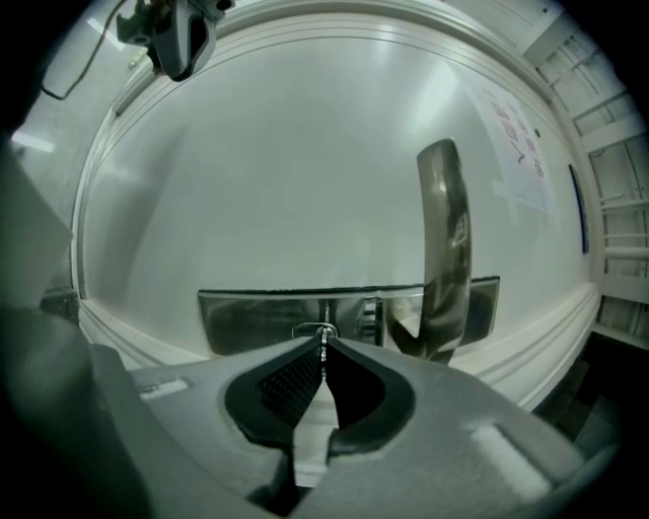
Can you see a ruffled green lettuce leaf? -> No
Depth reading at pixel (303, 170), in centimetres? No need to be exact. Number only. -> 13
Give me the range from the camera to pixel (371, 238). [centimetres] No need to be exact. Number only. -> 12
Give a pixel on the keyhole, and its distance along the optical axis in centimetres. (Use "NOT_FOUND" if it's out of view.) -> (313, 330), 13 centimetres
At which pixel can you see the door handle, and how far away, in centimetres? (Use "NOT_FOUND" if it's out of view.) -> (444, 242), 6 centimetres
